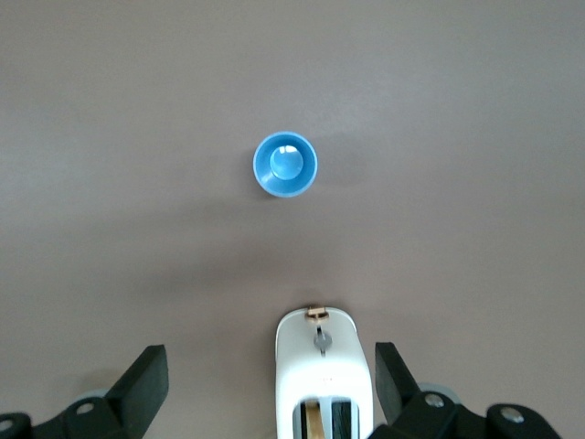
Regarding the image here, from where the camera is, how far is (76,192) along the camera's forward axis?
57.0cm

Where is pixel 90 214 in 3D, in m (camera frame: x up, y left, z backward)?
(0.011, 0.336, -0.577)

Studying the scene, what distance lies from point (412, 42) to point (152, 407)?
0.564 metres

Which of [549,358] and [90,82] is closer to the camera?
[90,82]

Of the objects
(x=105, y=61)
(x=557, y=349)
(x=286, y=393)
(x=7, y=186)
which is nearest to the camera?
(x=286, y=393)

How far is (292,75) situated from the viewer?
53.3 cm

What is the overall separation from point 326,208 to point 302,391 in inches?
10.70

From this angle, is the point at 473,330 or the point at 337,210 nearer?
the point at 337,210

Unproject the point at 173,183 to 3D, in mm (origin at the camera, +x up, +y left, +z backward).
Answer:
(60, 195, -567)

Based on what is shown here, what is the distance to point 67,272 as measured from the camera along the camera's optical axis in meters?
0.596

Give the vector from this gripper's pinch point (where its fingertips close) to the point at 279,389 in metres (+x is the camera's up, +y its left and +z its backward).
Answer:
(-0.164, 0.010, -0.304)

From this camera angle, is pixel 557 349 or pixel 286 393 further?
pixel 557 349

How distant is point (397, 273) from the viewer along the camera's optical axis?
1.953 ft

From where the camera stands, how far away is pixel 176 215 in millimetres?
577

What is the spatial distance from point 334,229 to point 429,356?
291 mm

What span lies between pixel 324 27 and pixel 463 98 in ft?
0.780

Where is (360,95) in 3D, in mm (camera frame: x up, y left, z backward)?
(191, -100, -539)

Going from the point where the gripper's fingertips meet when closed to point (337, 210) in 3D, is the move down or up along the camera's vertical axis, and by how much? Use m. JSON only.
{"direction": "up", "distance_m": 0.076}

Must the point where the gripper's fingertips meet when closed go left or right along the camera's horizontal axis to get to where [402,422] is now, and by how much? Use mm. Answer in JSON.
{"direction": "right", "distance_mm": 40}

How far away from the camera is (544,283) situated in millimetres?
598

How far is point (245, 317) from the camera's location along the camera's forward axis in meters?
0.613

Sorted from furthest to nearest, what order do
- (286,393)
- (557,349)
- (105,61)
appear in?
(557,349) → (105,61) → (286,393)

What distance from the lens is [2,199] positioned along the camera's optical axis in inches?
22.51

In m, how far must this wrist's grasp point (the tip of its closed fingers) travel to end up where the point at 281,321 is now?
0.451

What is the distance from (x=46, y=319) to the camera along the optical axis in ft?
2.014

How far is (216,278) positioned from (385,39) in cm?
46.0

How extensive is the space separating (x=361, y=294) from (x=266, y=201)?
22.5cm
